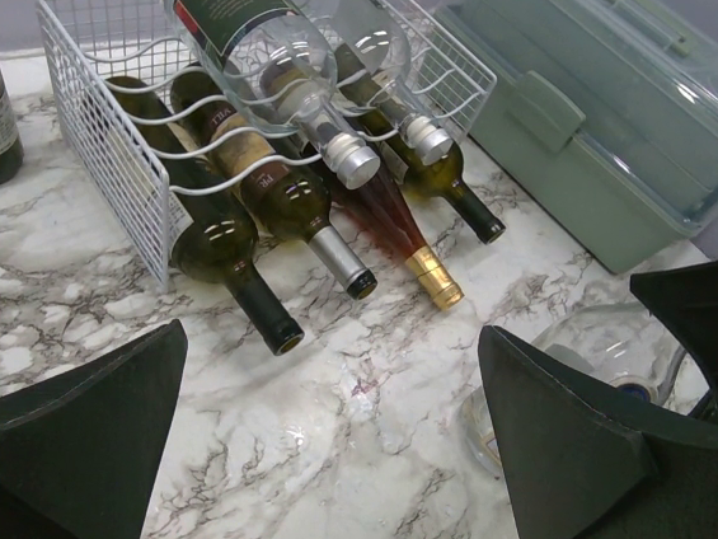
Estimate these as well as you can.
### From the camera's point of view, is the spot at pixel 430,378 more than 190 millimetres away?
Yep

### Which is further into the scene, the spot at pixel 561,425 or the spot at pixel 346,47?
The spot at pixel 346,47

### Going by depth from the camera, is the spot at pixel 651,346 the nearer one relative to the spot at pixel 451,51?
Yep

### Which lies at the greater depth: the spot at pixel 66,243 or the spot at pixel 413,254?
The spot at pixel 413,254

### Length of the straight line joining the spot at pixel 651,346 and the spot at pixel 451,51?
461 millimetres

